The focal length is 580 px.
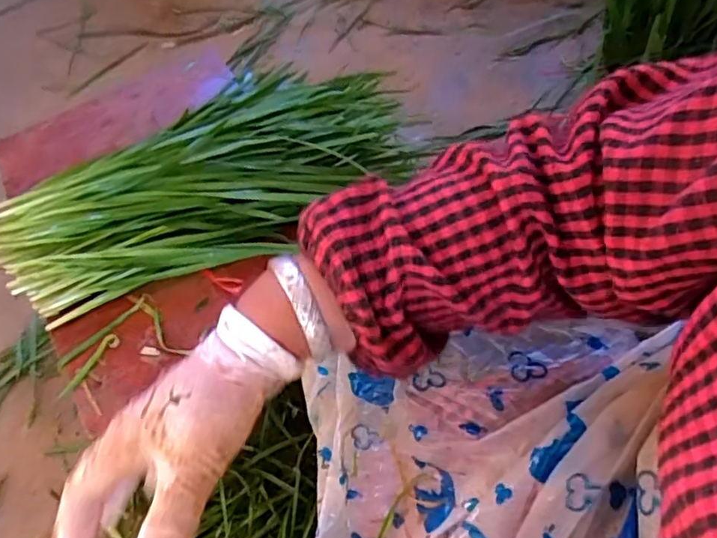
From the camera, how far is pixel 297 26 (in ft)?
5.234

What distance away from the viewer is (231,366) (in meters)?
0.291

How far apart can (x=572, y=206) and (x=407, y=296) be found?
0.097 meters

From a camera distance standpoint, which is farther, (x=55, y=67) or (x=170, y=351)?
(x=55, y=67)

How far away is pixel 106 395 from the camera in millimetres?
572

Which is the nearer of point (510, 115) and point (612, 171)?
point (612, 171)

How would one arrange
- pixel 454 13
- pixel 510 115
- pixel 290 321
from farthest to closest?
1. pixel 454 13
2. pixel 510 115
3. pixel 290 321

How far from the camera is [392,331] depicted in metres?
0.313

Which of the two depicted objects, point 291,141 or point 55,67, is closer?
point 291,141

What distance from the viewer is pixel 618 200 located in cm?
26.5

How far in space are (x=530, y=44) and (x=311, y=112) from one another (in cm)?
97.4

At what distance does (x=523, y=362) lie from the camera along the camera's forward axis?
0.424m

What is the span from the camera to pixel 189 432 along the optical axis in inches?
11.16

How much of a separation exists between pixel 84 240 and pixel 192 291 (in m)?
0.117

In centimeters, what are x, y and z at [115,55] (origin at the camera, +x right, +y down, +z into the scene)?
(-62.2, -54.8, 150.3)

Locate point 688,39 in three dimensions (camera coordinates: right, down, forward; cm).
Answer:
(45.5, -31.7, 78.3)

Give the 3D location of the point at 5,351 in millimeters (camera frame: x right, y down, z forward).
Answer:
(-582, 135, 988)

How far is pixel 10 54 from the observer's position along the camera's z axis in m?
1.585

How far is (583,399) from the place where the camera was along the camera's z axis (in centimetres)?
38.9

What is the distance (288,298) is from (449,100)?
1.240 metres

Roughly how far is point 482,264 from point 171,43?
1.458 m

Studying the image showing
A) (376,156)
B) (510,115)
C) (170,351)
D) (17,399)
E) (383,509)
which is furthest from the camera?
(510,115)

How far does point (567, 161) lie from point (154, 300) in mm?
470
